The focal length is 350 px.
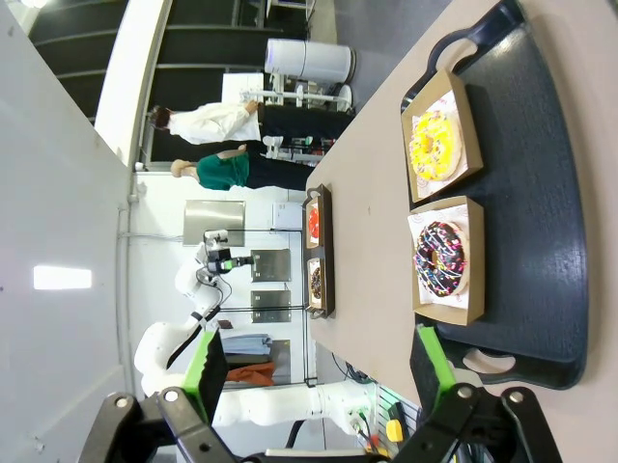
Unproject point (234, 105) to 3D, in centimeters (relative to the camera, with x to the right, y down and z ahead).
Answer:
(-56.6, -95.1, 232.7)

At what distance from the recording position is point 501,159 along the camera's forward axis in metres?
0.337

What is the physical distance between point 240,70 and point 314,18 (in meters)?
1.344

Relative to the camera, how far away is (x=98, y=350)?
3030mm

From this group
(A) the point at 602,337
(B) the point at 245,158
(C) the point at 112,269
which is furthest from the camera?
(C) the point at 112,269

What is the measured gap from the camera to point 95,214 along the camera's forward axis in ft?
10.298

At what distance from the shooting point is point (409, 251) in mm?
548

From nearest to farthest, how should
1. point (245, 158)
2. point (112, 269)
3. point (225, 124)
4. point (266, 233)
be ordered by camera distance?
point (225, 124) → point (245, 158) → point (112, 269) → point (266, 233)

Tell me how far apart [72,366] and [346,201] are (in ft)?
9.691

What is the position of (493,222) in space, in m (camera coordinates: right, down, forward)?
(0.200, -0.019, 0.354)

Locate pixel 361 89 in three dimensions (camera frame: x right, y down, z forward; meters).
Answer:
(0.406, -1.276, 2.776)

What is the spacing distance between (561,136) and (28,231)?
2.788m

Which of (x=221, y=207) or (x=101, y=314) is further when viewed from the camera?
(x=221, y=207)

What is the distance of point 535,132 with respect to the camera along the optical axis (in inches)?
11.29

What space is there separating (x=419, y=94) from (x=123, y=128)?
180.98 inches

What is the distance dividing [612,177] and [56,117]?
3208 millimetres

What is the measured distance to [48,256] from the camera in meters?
2.195

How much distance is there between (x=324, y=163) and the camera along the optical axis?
3.400 ft

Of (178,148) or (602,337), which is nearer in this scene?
(602,337)

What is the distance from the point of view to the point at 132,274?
405.8 cm

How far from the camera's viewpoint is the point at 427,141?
0.427 m

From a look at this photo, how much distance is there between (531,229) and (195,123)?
2.392m

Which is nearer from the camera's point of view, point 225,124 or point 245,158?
point 225,124
